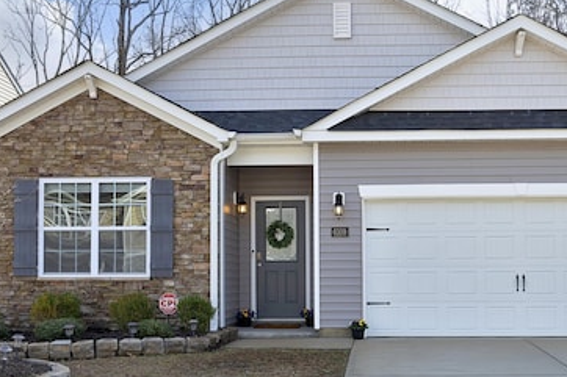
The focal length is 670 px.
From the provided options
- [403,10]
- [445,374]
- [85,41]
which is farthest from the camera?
[85,41]

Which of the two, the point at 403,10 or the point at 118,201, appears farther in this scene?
the point at 403,10

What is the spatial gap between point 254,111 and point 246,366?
5.61m

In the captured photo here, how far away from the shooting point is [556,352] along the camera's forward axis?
8281 mm

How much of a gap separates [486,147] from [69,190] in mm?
6368

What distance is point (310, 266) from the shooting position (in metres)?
11.8

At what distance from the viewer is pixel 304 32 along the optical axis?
12.5 meters

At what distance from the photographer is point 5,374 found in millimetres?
6367

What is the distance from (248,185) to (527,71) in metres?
5.03

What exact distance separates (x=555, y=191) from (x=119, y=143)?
6599mm

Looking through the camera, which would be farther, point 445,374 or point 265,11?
point 265,11

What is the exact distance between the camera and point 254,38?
12550mm

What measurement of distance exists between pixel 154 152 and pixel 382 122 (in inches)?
138

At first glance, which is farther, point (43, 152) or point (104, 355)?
point (43, 152)

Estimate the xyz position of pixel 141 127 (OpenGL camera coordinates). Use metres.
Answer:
(-2.14, 0.91, -10.43)

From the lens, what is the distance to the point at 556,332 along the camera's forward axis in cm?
974

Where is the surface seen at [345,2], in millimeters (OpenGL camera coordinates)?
(1145, 3395, -12556)

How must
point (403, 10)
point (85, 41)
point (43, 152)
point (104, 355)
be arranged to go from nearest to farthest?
1. point (104, 355)
2. point (43, 152)
3. point (403, 10)
4. point (85, 41)

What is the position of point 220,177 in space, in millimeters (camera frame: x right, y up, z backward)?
(-966, 159, -10450)

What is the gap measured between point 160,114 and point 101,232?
2.00 metres

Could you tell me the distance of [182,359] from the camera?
8.54 meters

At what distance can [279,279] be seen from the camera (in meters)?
11.9

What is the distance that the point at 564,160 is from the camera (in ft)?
32.8
